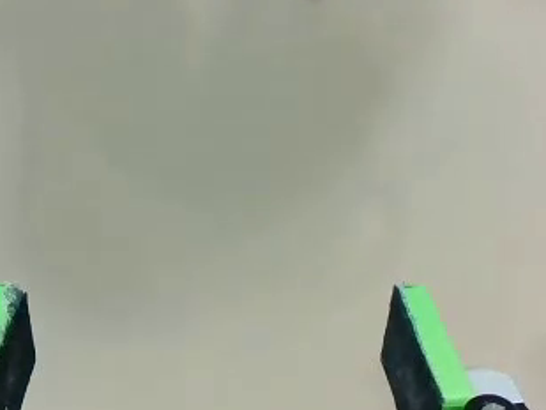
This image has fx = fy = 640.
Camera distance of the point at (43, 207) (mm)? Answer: Roughly 384 mm
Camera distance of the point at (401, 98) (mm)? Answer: Roughly 401 mm
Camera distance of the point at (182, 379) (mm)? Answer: Roughly 353 mm
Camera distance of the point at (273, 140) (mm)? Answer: Roughly 394 mm
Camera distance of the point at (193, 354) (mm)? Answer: Roughly 357 mm
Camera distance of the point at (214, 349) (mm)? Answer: Roughly 358 mm
